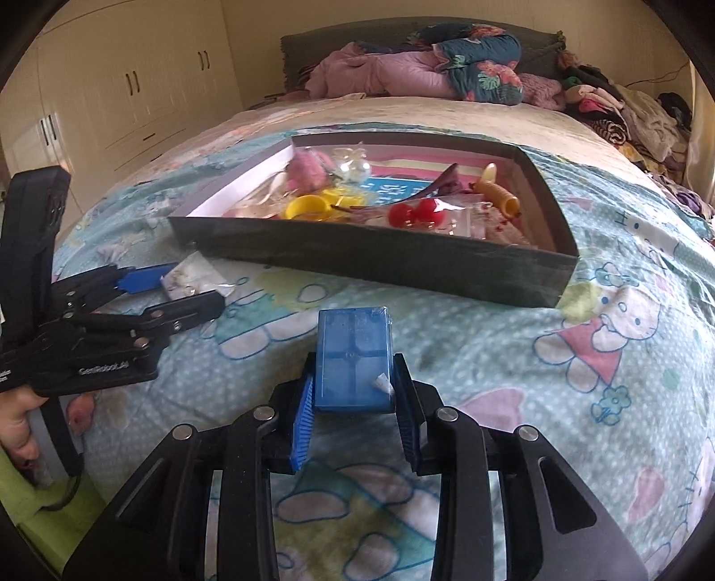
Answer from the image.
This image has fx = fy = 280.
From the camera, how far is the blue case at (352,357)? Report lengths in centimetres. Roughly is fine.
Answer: approximately 10 centimetres
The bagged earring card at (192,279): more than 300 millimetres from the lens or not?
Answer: no
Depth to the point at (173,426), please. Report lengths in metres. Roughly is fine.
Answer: approximately 0.11 metres
